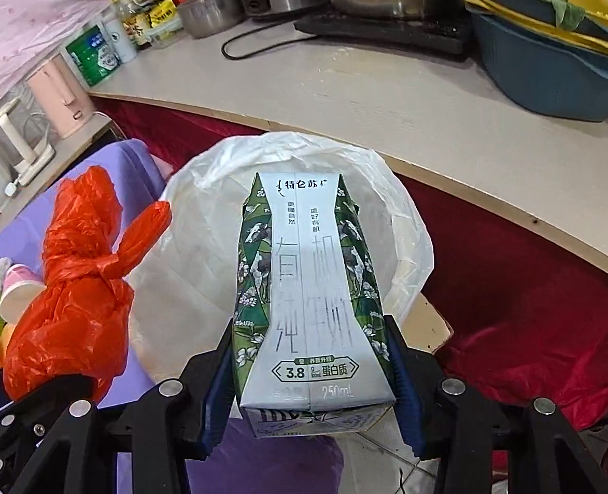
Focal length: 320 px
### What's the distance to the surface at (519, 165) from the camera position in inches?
8.8 inches

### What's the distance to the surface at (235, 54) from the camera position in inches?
19.8 inches

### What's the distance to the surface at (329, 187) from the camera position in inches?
6.1 inches

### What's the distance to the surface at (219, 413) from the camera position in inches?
3.1 inches

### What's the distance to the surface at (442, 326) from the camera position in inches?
16.9 inches

